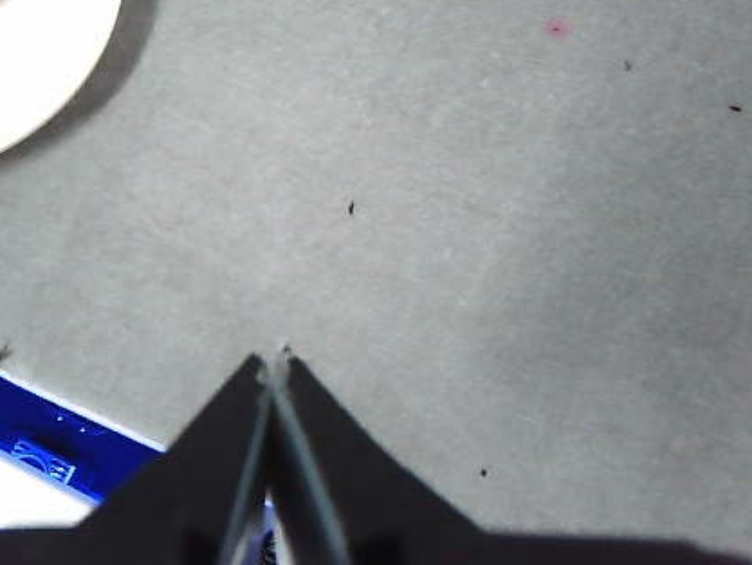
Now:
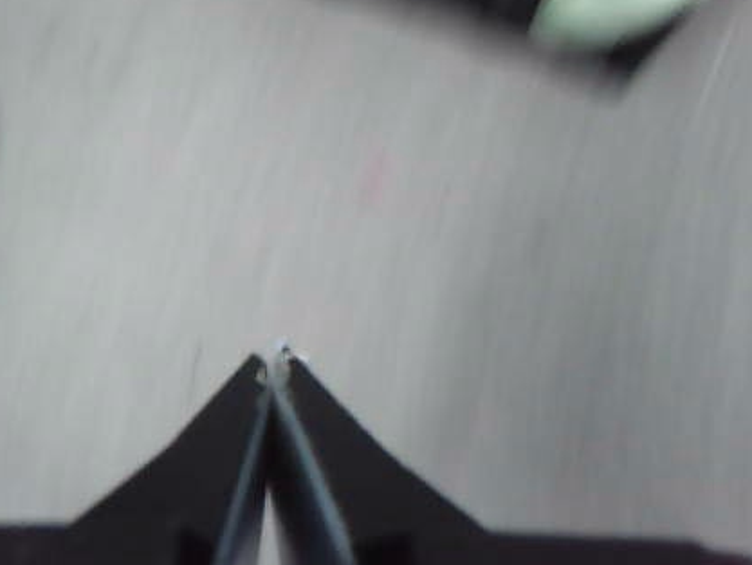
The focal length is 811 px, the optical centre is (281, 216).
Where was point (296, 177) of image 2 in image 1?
[467, 30]
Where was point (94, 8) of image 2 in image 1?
out of view
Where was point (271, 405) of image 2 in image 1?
on the gripper
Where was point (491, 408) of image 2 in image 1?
[656, 290]
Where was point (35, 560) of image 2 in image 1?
on the gripper
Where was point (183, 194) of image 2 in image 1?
[344, 41]
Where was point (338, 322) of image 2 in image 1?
[498, 187]
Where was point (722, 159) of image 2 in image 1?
out of view
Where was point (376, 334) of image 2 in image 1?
[537, 203]
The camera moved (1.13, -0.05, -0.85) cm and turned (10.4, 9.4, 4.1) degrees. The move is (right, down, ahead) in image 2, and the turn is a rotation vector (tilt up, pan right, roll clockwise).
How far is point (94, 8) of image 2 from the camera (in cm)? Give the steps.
Same point in image 1: out of view, so can't triangulate
Estimated depth ≈ 44.5 cm
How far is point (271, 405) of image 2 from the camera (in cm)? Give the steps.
Same point in image 1: it moves with the camera, so can't triangulate
Estimated depth ≈ 11.1 cm
